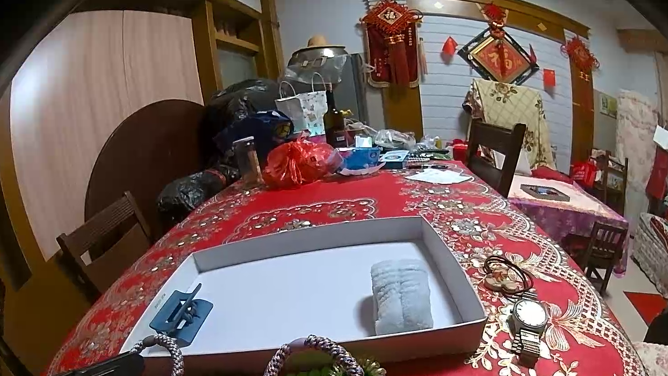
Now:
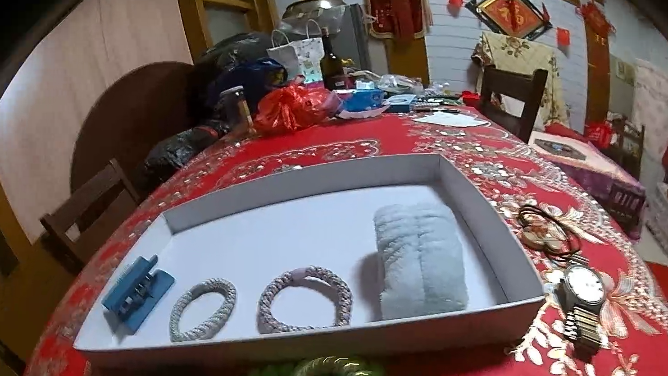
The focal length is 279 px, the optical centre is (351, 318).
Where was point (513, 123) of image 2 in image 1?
[495, 175]
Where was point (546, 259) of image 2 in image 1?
[503, 297]
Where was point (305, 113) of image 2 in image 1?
[309, 168]
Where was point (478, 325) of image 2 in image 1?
[439, 338]
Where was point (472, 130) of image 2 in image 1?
[456, 187]
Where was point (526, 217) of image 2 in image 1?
[491, 265]
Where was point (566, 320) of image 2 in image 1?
[513, 340]
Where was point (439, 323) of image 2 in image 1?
[414, 340]
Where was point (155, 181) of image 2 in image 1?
[168, 219]
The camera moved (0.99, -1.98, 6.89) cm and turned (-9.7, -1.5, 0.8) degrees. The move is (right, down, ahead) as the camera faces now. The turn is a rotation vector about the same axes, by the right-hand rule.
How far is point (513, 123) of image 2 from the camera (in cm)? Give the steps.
Match in image 1: (495, 175)
Lens distortion: too large to triangulate
Estimated depth ≈ 50.0 cm
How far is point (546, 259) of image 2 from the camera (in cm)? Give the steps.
Match in image 1: (503, 297)
Lens distortion: too large to triangulate
Estimated depth ≈ 17.3 cm
